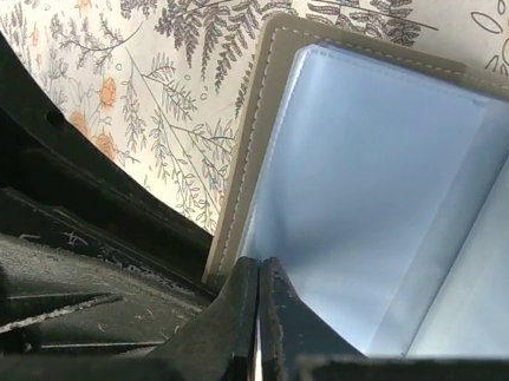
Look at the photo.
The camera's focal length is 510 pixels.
How far away from the fingertips is the wallet?
My estimate: 2.6 inches.
